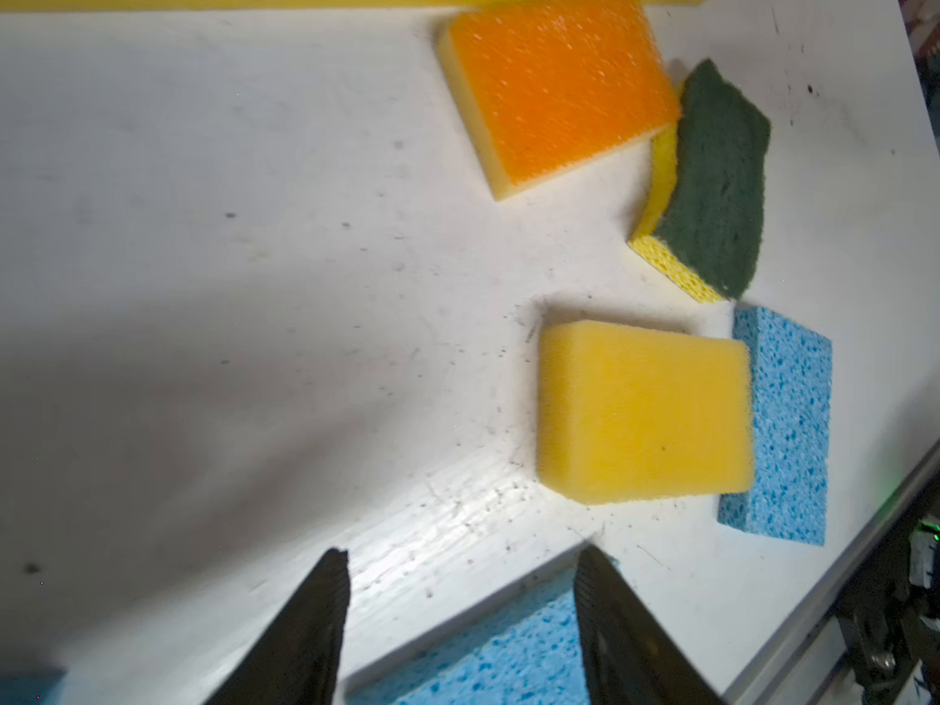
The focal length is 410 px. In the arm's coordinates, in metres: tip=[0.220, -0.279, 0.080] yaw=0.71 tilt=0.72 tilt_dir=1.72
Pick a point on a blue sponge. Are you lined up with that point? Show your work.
Blue sponge: at (497, 658)
Spot straight below the gripper: (383, 493)
Error right in the image ≈ 0.042 m
Error up in the image ≈ -0.057 m
Image right, in the arm's axes = (cos(yaw), sin(yaw)) = (cos(0.71), sin(0.71)) = (0.758, 0.652)
Image up, in the arm's axes = (-sin(yaw), cos(yaw)) = (-0.652, 0.758)
Move = error right * image right + error up * image up = 0.042 * (0.758, 0.652) + (-0.057) * (-0.652, 0.758) = (0.069, -0.016) m
Target = tip + move = (0.220, -0.279) + (0.069, -0.016) = (0.289, -0.295) m
Length of the move = sqrt(0.069^2 + (-0.016)^2) = 0.071 m
Lined up (within 0.02 m)? 0.071 >= 0.02, so no
